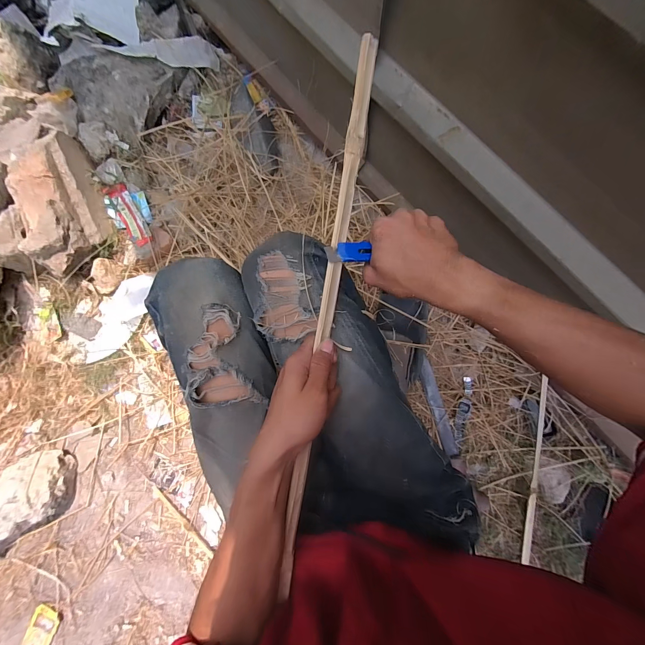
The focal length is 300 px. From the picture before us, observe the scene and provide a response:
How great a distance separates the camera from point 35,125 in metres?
0.839

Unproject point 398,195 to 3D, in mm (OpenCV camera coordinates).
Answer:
(188, -313, 737)

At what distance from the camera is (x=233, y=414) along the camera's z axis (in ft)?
1.223

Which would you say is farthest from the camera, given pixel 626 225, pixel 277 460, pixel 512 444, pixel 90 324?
pixel 90 324

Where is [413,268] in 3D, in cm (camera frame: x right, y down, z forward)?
(9.5, -5.6, 31.2)

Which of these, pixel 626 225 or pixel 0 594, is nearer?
pixel 626 225

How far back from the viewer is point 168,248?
834 mm

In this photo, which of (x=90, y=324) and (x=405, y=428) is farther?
(x=90, y=324)

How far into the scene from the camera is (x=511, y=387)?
2.419 feet

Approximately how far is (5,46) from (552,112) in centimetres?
134.3

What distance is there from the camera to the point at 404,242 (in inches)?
12.35

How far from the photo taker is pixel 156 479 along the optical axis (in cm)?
79.3

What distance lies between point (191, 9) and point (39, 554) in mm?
1567

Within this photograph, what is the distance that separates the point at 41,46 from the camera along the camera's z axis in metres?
0.873

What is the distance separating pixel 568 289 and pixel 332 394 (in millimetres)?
455

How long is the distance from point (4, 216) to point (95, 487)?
73.2 centimetres

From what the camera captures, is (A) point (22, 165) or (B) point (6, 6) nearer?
(A) point (22, 165)

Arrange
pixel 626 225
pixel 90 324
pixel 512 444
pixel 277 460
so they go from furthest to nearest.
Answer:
pixel 90 324 → pixel 512 444 → pixel 626 225 → pixel 277 460

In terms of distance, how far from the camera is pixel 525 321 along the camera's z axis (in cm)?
28.2

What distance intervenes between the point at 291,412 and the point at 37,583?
0.995 metres

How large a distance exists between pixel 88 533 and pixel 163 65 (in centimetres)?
130.9

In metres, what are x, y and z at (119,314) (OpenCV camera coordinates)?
(-0.552, -0.021, 0.819)

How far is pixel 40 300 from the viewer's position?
848mm
